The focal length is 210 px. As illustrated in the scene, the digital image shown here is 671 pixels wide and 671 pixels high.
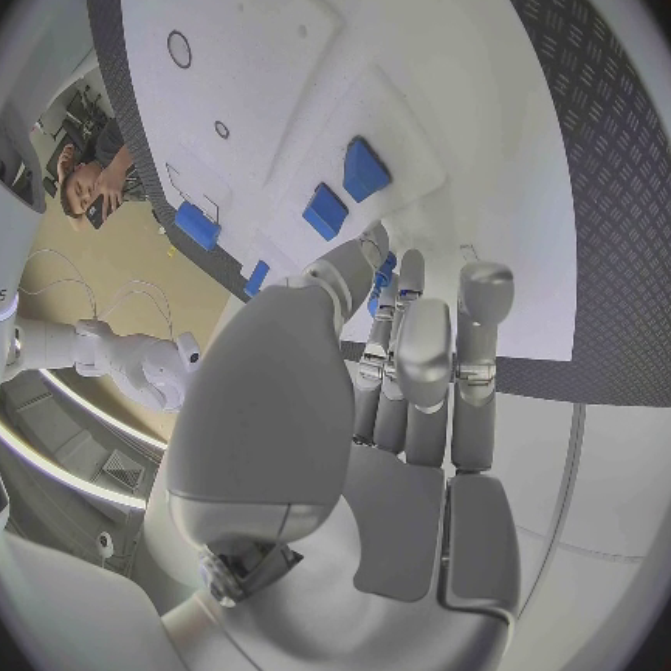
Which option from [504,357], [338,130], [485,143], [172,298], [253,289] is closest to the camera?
[485,143]

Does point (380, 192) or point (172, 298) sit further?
point (172, 298)

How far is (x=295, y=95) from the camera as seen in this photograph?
7.2cm

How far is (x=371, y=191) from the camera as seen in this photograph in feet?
0.276

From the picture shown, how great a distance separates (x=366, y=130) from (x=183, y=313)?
196.6cm

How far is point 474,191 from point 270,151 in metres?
0.116

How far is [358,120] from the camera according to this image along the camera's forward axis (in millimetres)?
74

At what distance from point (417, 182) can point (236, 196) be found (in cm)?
16.4

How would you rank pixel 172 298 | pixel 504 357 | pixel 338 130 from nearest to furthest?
pixel 338 130 < pixel 504 357 < pixel 172 298

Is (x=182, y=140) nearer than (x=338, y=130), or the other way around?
(x=338, y=130)

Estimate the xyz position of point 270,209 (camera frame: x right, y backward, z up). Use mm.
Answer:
(-57, -164, 87)

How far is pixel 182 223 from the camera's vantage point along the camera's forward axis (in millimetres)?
216

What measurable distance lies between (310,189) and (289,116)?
41 millimetres

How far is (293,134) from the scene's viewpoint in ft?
0.306

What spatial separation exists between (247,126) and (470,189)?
0.417 feet

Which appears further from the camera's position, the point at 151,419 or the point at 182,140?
the point at 151,419

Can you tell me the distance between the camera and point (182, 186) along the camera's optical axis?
16.0 cm

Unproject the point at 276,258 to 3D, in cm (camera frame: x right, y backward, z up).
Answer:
(-6.6, -22.2, 6.9)

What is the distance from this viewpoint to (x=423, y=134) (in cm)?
6.9

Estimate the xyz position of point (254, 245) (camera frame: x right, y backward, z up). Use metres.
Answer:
(-0.090, -0.216, 0.080)

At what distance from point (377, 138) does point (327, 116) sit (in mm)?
26

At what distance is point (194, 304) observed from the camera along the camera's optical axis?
1.588 m

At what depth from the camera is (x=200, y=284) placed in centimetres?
157.1
